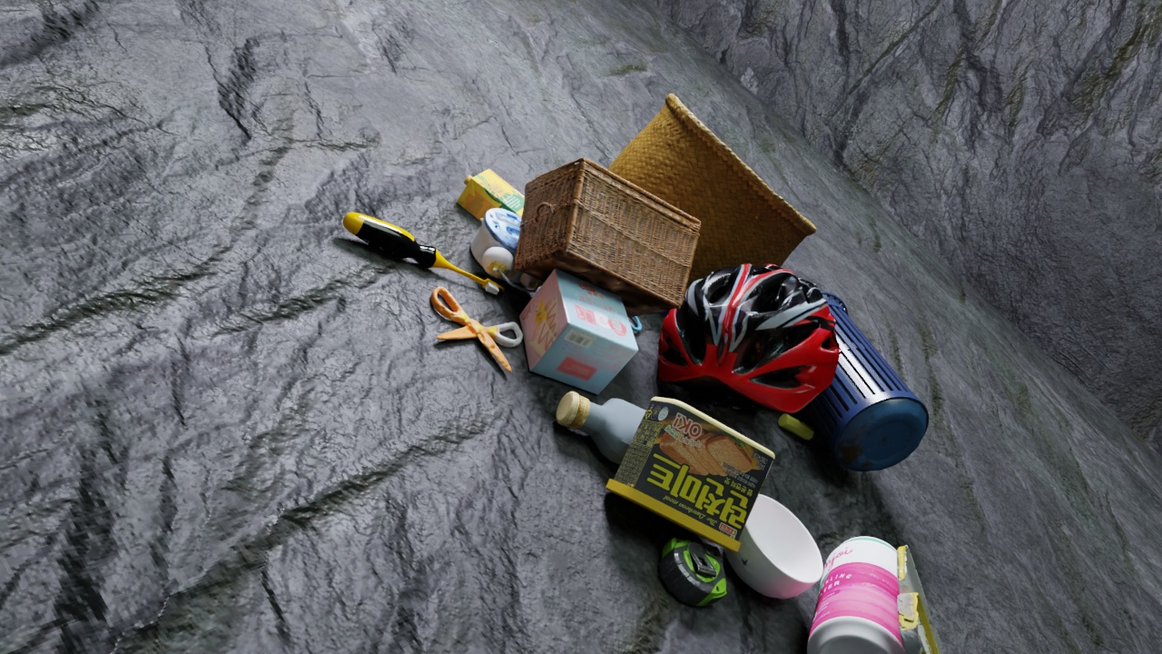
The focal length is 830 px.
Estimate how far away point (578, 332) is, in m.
0.871
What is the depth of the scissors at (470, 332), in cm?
87.0
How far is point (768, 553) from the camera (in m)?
0.810
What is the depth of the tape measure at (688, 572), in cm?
76.5
